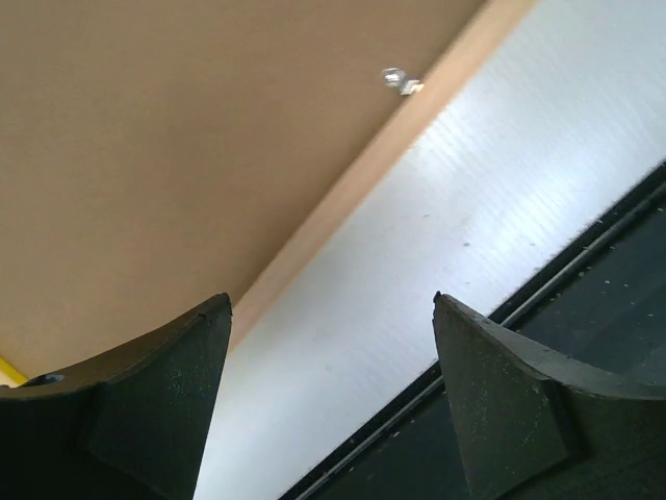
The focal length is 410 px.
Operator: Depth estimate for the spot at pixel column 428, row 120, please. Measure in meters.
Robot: 0.228 meters
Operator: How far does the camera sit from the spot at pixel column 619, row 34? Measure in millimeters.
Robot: 209 millimeters
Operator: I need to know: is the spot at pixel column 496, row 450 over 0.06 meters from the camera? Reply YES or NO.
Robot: YES
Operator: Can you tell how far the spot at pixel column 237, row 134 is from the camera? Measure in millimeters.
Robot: 241 millimeters
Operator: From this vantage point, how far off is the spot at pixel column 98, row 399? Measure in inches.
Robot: 2.7 inches
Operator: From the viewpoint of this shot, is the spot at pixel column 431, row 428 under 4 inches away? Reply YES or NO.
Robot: NO
